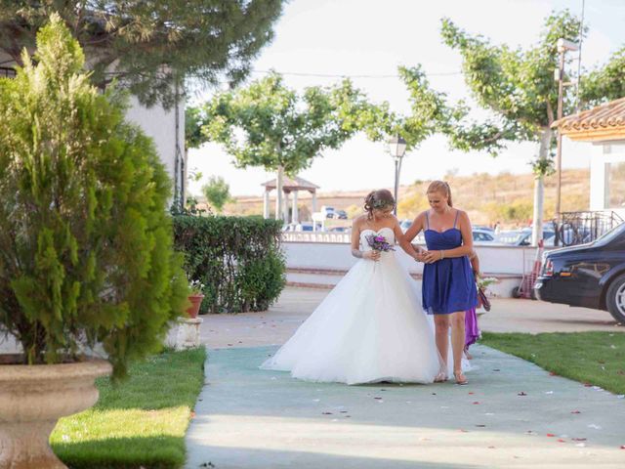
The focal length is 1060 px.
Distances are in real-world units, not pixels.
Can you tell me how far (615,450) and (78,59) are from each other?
12.5 ft

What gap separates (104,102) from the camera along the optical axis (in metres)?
5.18

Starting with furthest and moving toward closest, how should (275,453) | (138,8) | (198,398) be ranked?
1. (138,8)
2. (198,398)
3. (275,453)

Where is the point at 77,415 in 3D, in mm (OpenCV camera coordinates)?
(-1602, 1236, 7234)

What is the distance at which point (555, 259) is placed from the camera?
54.6ft

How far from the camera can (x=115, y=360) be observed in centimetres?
521

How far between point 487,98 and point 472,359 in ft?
84.2

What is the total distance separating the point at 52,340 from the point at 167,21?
1049 centimetres

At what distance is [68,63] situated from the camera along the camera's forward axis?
521cm

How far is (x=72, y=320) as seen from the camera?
499 centimetres

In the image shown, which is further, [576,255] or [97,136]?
[576,255]

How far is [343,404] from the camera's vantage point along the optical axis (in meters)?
8.02

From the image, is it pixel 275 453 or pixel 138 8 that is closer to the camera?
pixel 275 453

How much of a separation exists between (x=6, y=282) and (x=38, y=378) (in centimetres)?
49

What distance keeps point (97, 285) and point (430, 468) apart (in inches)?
82.5

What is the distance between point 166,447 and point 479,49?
31.1 meters

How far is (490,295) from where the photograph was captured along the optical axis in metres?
22.3

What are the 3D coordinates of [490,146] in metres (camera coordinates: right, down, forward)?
(6.14, -3.04, 36.50)

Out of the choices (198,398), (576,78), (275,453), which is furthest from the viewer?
(576,78)

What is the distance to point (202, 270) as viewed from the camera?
1653cm

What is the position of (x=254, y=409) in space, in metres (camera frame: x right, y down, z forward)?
(-0.42, 1.27, 7.68)

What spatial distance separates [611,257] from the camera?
16109 mm

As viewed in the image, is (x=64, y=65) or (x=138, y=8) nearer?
(x=64, y=65)
